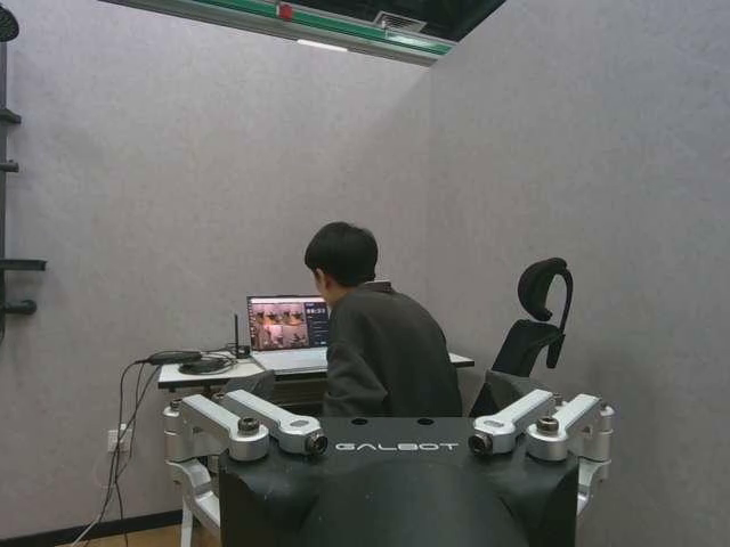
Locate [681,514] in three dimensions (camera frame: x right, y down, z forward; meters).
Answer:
(0.821, 0.615, 1.135)

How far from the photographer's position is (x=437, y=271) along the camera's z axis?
2264mm

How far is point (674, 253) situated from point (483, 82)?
1.138 metres

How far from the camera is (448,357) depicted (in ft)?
4.062

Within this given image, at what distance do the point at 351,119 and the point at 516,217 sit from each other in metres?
0.979

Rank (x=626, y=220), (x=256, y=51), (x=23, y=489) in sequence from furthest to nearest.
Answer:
(x=256, y=51) → (x=23, y=489) → (x=626, y=220)

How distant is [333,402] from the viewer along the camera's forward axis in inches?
38.83

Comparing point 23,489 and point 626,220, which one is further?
point 23,489

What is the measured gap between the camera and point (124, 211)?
1.855m

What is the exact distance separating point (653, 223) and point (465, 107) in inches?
43.22

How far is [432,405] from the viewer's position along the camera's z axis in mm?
1107

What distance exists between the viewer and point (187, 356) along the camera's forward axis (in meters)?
1.717

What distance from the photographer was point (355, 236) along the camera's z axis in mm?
1247

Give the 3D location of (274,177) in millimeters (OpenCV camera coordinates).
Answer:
(-401, -457, 2080)

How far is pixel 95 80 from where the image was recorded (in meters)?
1.813

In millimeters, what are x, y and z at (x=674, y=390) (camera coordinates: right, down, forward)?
(819, 302, 1157)

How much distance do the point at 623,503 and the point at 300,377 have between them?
1056mm

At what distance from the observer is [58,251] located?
1770mm

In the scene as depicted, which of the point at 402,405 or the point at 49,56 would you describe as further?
the point at 49,56

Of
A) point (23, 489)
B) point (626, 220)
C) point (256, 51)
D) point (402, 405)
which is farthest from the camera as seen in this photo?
point (256, 51)

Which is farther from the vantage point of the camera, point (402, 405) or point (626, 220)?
point (626, 220)

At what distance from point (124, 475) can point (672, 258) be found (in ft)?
6.965

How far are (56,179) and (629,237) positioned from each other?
6.768 ft
